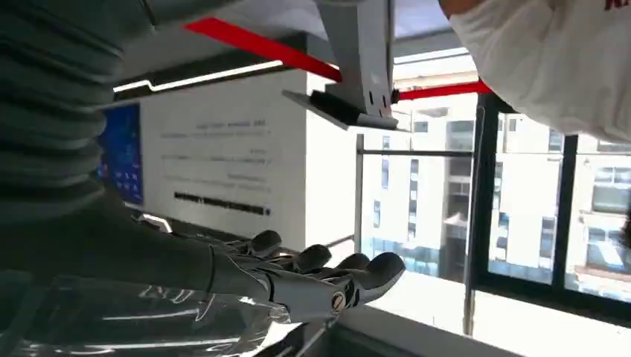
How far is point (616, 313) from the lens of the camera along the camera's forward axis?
2.717m

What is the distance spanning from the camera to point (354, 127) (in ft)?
3.281
